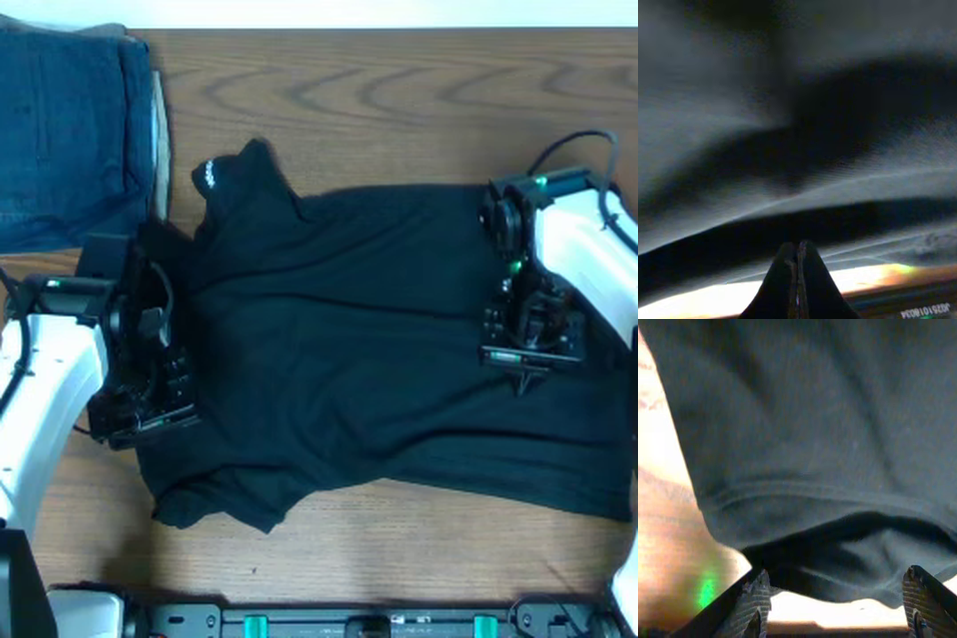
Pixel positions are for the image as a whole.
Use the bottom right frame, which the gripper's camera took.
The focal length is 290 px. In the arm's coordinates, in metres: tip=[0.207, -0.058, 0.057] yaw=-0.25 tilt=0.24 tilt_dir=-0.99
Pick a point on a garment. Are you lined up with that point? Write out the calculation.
Garment: pixel (906, 425)
Where the gripper would land: (812, 472)
Offset right in the picture ≈ 0.048 m
Offset up in the picture ≈ 0.022 m
Picture right, in the arm's axes = (cos(yaw), sin(yaw)) = (cos(-0.25), sin(-0.25)) = (0.969, -0.247)
Picture up, in the arm's axes = (-sin(yaw), cos(yaw)) = (0.247, 0.969)
Move = offset right * picture right + offset up * picture up = 0.048 * (0.969, -0.247) + 0.022 * (0.247, 0.969) = (0.052, 0.009) m
Target = tip + move = (0.207, -0.058) + (0.052, 0.009) = (0.259, -0.049) m
Distance to move = sqrt(0.052^2 + 0.009^2) = 0.053 m
Lined up (within 0.02 m)? 0.053 >= 0.02, so no
